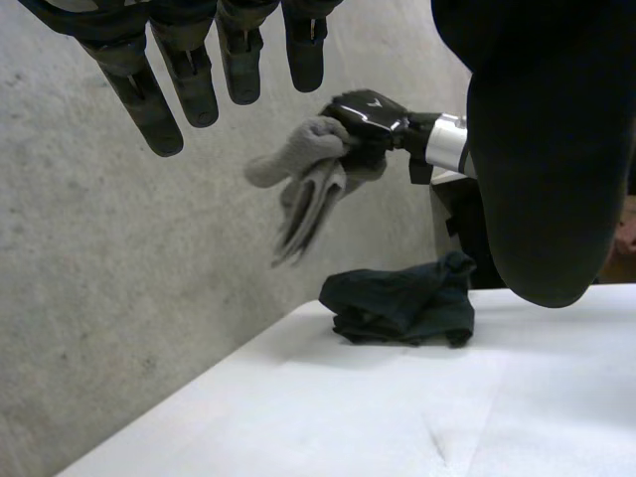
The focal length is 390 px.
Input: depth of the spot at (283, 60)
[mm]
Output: 1073 millimetres
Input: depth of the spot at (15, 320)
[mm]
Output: 549 millimetres
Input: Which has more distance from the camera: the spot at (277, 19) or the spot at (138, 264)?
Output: the spot at (277, 19)
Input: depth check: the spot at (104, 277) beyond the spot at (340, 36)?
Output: no
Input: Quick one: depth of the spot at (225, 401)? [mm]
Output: 619 millimetres
